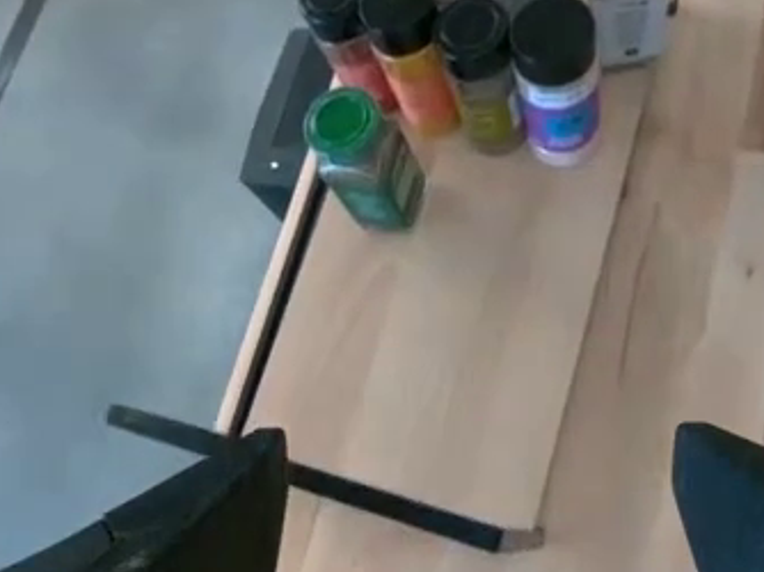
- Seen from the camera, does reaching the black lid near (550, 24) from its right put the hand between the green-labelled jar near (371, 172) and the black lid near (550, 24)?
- No.
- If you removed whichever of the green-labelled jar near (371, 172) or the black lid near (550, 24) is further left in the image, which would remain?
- The black lid.
